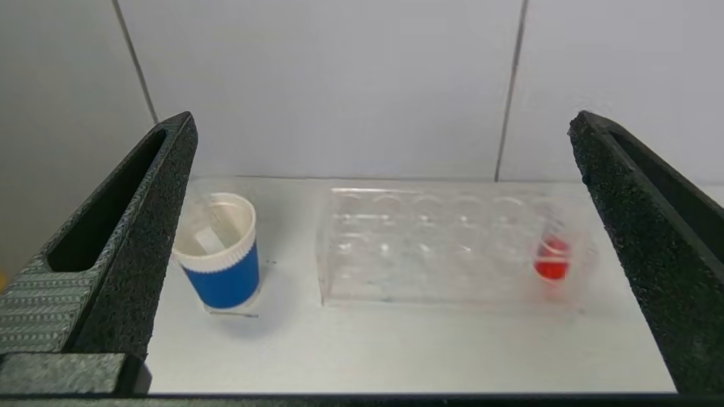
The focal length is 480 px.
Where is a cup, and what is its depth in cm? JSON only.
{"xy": [220, 264], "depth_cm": 40.6}
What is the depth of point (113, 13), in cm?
51.5
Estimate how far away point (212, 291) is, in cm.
43.2
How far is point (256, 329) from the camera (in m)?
0.445
